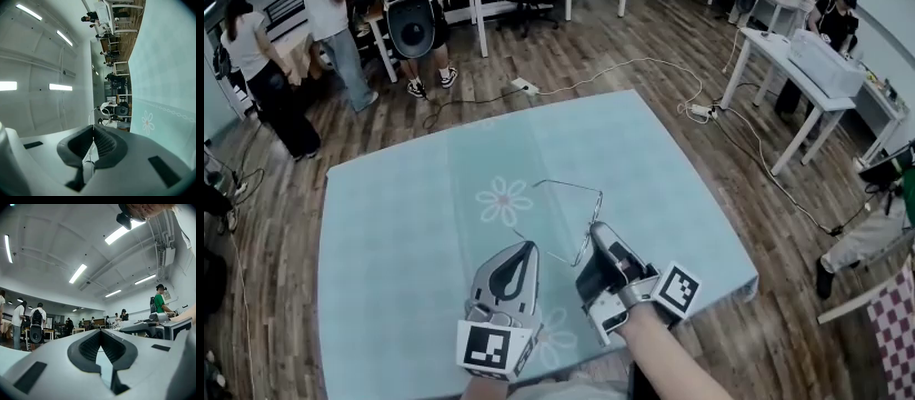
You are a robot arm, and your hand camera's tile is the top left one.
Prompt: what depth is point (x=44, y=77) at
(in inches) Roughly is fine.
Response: The camera is 72 in from point (x=44, y=77).

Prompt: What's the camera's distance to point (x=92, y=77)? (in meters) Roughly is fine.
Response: I'd say 3.48 m.

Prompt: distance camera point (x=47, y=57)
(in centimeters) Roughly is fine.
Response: 170 cm or so.

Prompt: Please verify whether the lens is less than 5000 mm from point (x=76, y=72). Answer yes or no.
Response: Yes

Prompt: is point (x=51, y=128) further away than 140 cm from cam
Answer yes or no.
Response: Yes

